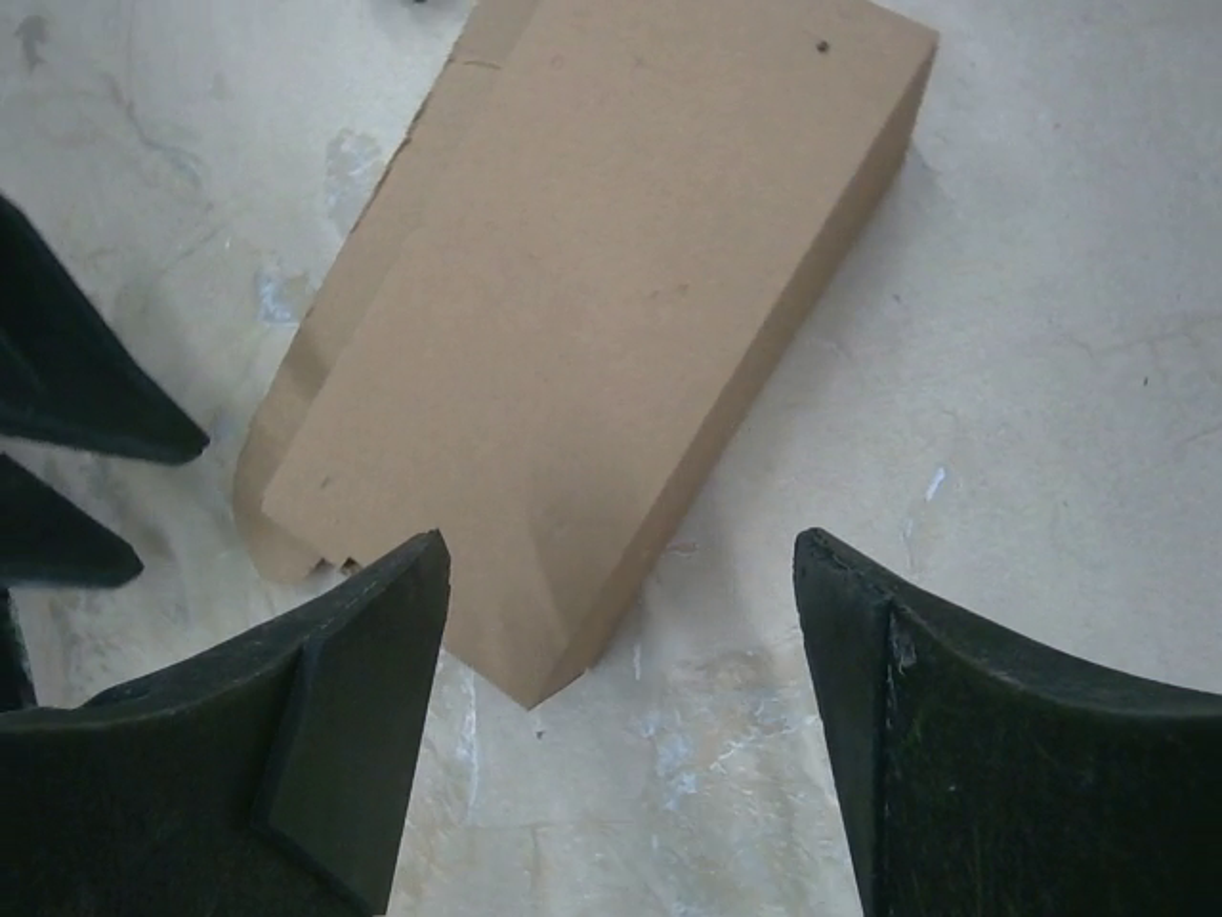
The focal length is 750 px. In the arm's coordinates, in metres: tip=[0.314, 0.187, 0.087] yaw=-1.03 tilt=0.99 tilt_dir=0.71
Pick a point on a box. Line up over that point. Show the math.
Box: at (663, 180)
Going straight down, the gripper lands at: (654, 544)
Error right in the picture: about 0.006 m
Error up in the picture: about 0.085 m
Picture right, in the arm's axes = (cos(yaw), sin(yaw)) = (cos(-1.03), sin(-1.03)) = (0.515, -0.857)
Picture up, in the arm's axes = (-sin(yaw), cos(yaw)) = (0.857, 0.515)
Move = error right * picture right + error up * picture up = 0.006 * (0.515, -0.857) + 0.085 * (0.857, 0.515) = (0.076, 0.039) m
Goal = tip + move = (0.314, 0.187) + (0.076, 0.039) = (0.390, 0.226) m
Distance to move = sqrt(0.076^2 + 0.039^2) = 0.085 m
Already lined up (within 0.02 m)? 0.085 >= 0.02, so no
